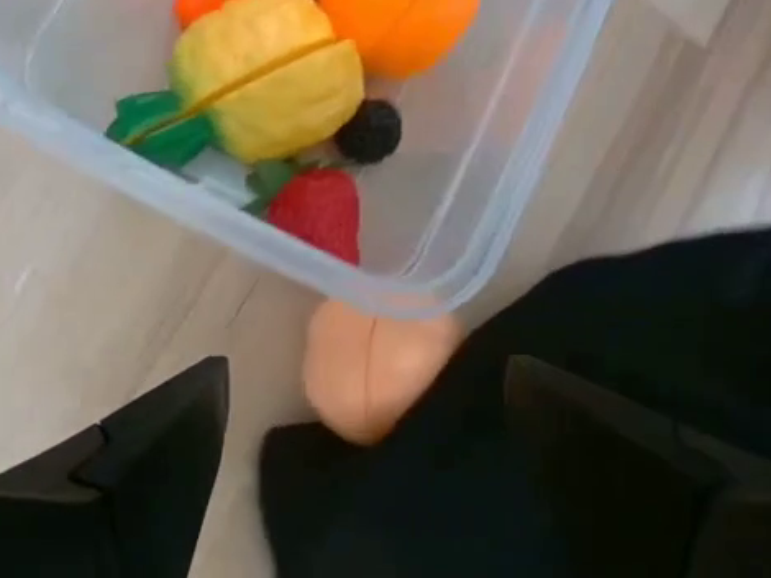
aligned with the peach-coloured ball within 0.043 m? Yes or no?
yes

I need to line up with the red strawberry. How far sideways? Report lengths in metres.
0.014 m left, roughly.

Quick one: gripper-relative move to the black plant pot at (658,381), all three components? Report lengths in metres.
0.076 m right, 0.016 m down and 0.024 m forward to reach the black plant pot.

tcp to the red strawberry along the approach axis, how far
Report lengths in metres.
0.070 m along the approach axis.

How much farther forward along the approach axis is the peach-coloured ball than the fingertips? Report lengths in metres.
0.037 m in the pointing direction.

